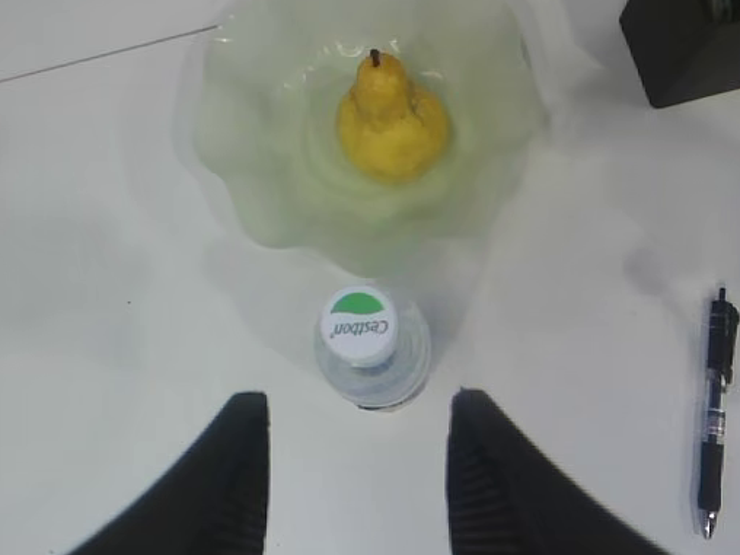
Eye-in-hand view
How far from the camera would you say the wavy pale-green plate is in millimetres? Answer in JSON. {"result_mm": 464}
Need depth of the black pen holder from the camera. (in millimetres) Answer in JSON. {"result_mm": 397}
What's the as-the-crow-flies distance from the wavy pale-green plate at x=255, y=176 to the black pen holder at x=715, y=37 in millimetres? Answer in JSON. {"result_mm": 278}
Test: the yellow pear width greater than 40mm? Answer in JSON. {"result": true}
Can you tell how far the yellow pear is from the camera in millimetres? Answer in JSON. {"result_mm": 430}
